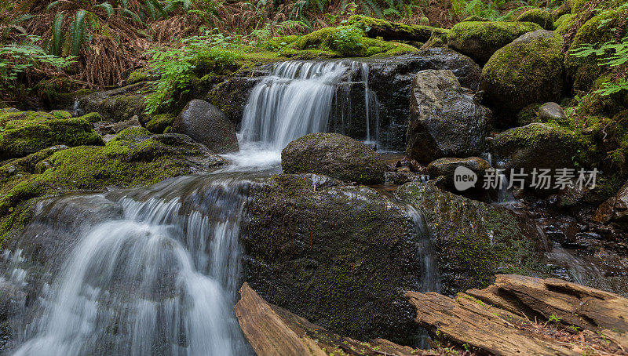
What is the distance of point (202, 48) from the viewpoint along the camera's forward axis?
25.4 feet

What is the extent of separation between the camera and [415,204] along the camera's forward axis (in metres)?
3.27

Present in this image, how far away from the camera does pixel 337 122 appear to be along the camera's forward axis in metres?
6.34

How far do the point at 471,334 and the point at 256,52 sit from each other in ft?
33.4

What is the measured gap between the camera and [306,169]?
3816 millimetres

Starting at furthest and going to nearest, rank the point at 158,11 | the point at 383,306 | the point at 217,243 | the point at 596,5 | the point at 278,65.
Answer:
the point at 158,11
the point at 278,65
the point at 596,5
the point at 217,243
the point at 383,306

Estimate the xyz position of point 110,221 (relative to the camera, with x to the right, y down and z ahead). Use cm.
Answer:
(-228, 49, 360)

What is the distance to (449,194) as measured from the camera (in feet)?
11.4

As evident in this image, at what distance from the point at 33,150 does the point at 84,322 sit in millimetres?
3698

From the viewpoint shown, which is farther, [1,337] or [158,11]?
[158,11]

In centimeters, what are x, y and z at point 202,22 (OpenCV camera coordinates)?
(-455, -634, 1307)

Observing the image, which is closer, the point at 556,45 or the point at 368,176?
the point at 368,176

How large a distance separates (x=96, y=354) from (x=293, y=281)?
1.82 meters

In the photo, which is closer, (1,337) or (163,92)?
(1,337)

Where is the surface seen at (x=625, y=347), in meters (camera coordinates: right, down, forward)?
(1.33, 0.73, 1.37)

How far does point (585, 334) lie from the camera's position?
1.56 m

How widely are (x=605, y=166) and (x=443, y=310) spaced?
11.2 feet

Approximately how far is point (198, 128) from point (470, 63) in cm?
558

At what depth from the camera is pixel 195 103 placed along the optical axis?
652 cm

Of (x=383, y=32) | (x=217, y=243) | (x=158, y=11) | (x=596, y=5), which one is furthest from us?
(x=158, y=11)

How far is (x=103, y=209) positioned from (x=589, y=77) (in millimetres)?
6681

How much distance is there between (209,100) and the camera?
23.8 ft

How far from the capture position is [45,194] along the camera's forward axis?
4.13 m
